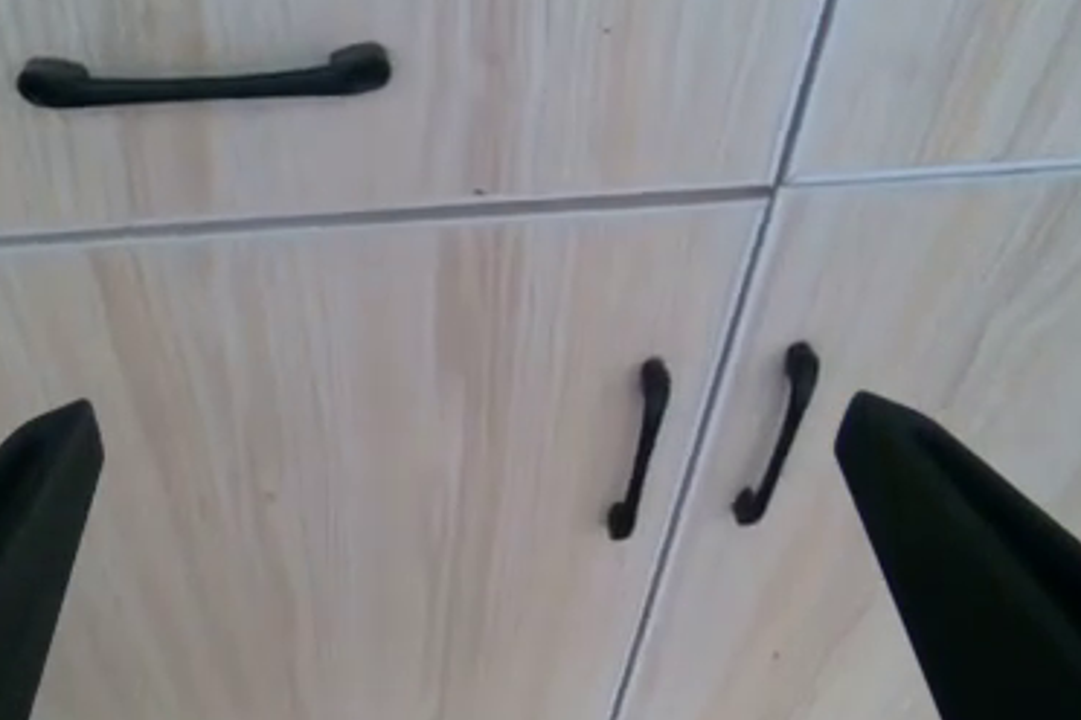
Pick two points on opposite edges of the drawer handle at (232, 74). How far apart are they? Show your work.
True span ≈ 13.2 cm
Edge pixels: (16, 86), (390, 67)
Apparent span = √((390 − 16)² + (86 − 67)²) = 374 px
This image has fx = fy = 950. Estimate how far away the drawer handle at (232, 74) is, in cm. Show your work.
Distance from the camera = focal length × true span ÷ apparent span = 950 × 13.2 ÷ 374 = 33.5 cm
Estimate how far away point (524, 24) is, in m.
0.340
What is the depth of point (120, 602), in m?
0.611
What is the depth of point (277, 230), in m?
0.398
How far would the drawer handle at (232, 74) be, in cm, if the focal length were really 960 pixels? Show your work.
Distance from the camera = focal length × true span ÷ apparent span = 960 × 13.2 ÷ 374 = 33.9 cm
